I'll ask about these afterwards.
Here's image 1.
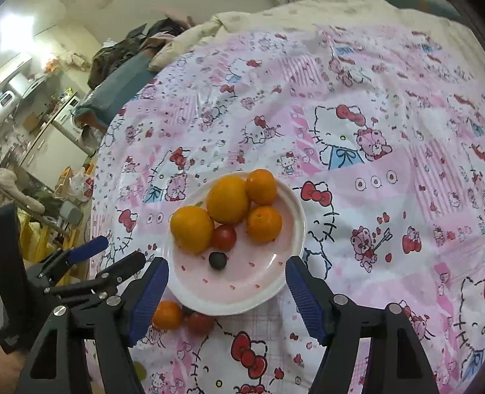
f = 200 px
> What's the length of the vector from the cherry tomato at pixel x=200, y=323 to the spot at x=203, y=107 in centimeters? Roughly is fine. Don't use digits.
Forty-five centimetres
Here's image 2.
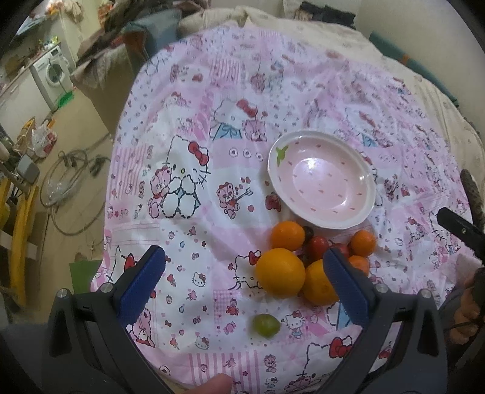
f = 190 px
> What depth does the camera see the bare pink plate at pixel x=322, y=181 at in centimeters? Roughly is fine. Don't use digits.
Thirty-one centimetres
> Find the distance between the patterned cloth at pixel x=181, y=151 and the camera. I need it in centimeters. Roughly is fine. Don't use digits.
Twenty-seven centimetres
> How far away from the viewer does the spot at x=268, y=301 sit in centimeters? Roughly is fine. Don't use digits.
Twenty-one centimetres
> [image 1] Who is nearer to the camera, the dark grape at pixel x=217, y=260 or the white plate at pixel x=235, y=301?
The white plate
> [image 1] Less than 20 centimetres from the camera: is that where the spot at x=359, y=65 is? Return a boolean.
False
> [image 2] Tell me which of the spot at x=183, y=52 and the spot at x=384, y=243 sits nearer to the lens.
The spot at x=384, y=243
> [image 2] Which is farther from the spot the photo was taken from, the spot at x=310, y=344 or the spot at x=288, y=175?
The spot at x=288, y=175
